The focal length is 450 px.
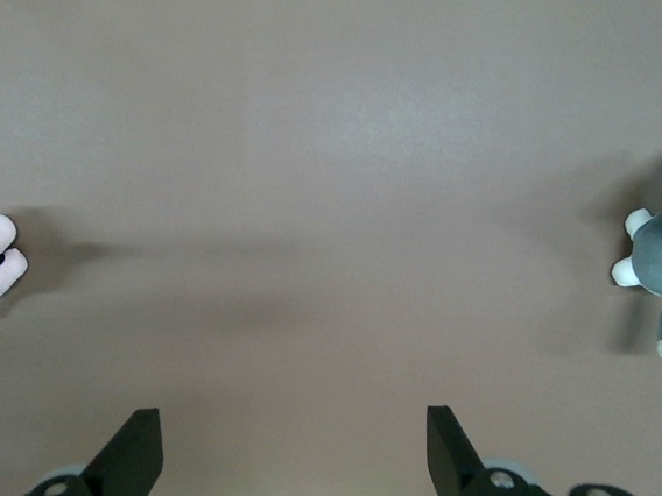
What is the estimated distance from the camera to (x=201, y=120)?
0.605 meters

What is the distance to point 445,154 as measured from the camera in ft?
2.034

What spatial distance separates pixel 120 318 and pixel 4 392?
0.710ft

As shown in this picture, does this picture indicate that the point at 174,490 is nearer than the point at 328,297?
No

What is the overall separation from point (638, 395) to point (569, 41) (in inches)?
20.75

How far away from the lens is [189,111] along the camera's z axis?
1.979 feet

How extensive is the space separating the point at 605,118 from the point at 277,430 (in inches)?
25.44

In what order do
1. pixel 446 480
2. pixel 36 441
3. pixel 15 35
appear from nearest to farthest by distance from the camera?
pixel 446 480
pixel 15 35
pixel 36 441

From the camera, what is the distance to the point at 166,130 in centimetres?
60.6

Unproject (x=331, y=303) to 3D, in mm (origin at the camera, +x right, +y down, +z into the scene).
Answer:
(1, 80, 650)

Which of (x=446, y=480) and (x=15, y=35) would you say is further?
(x=15, y=35)

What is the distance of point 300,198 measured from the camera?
0.625m

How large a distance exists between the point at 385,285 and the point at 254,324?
0.645ft

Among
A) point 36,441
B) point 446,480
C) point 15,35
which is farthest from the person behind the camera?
point 36,441

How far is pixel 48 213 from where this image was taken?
61.9 cm

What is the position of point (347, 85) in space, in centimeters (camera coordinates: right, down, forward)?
(2.2, -21.7, 60.2)

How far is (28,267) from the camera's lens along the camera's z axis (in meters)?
0.629

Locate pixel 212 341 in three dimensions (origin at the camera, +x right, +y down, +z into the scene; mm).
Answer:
(-173, 137, 656)

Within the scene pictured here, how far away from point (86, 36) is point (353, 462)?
715 millimetres

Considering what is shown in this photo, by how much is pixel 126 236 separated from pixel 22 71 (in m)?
0.254

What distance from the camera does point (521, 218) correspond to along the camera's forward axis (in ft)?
2.087

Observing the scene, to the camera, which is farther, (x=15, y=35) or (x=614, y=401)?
(x=614, y=401)

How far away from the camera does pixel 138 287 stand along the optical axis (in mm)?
639
